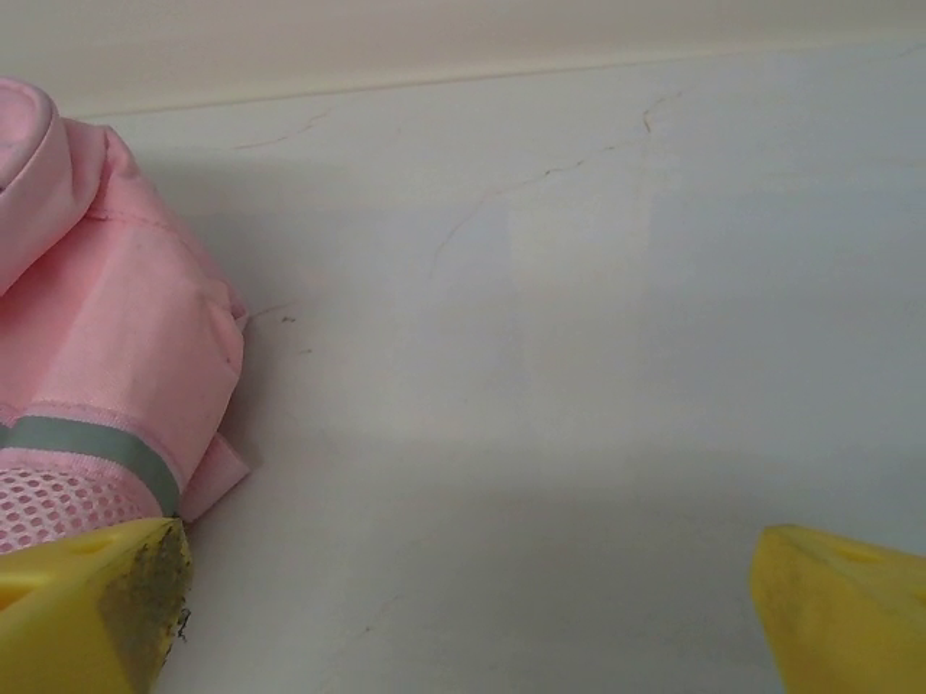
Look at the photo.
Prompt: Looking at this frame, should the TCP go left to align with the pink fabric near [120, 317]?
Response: Yes.

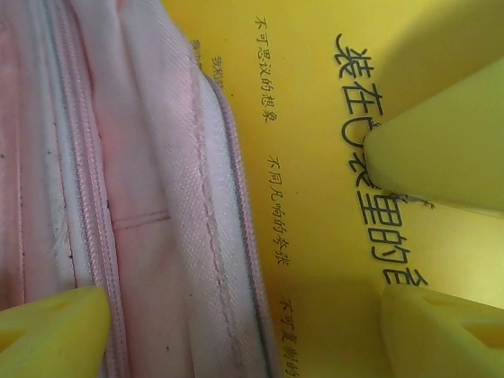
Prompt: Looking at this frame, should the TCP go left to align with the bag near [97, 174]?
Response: Yes.

